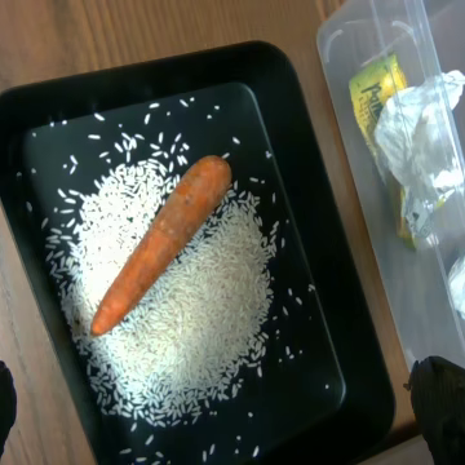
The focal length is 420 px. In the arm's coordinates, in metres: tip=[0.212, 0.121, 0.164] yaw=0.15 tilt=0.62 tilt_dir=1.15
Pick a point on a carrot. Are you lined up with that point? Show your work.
Carrot: pixel (196, 195)
Where the gripper would land, going straight down: (108, 305)
Offset right in the picture ≈ 0.048 m
Offset up in the picture ≈ 0.065 m
Picture right, in the arm's axes = (cos(yaw), sin(yaw)) = (cos(0.15), sin(0.15)) = (0.989, 0.149)
Picture up, in the arm's axes = (-sin(yaw), cos(yaw)) = (-0.149, 0.989)
Move = offset right * picture right + offset up * picture up = 0.048 * (0.989, 0.149) + 0.065 * (-0.149, 0.989) = (0.038, 0.071) m
Goal = tip + move = (0.212, 0.121) + (0.038, 0.071) = (0.250, 0.192) m
Distance to move = sqrt(0.038^2 + 0.071^2) = 0.081 m
Lined up (within 0.02 m)? 0.081 >= 0.02, so no
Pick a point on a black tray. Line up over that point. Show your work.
Black tray: pixel (317, 415)
Where the gripper would land, going straight down: (108, 305)
Offset right in the picture ≈ 0.152 m
Offset up in the picture ≈ -0.085 m
Picture right, in the arm's axes = (cos(yaw), sin(yaw)) = (cos(0.15), sin(0.15)) = (0.989, 0.149)
Picture up, in the arm's axes = (-sin(yaw), cos(yaw)) = (-0.149, 0.989)
Move = offset right * picture right + offset up * picture up = 0.152 * (0.989, 0.149) + (-0.085) * (-0.149, 0.989) = (0.163, -0.061) m
Goal = tip + move = (0.212, 0.121) + (0.163, -0.061) = (0.375, 0.060) m
Distance to move = sqrt(0.163^2 + (-0.061)^2) = 0.174 m
Lined up before moving (within 0.02 m)? 0.174 >= 0.02, so no
